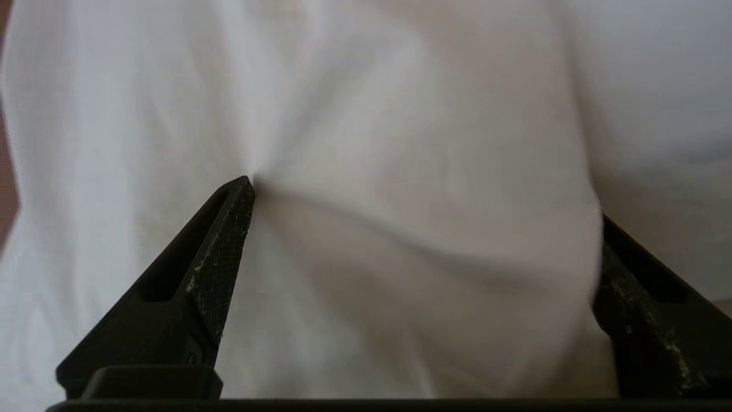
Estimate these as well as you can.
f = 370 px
<question>How far is the spot at 260,183 from me, looking through this camera?</question>
<answer>approx. 12.9 centimeters</answer>
